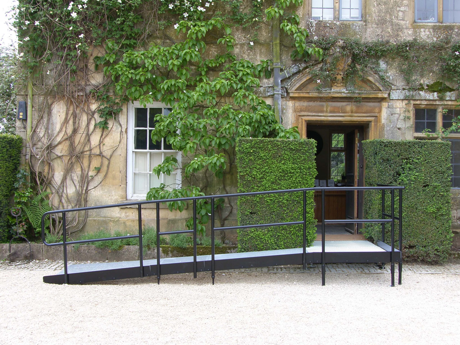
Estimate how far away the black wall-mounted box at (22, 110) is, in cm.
637.9
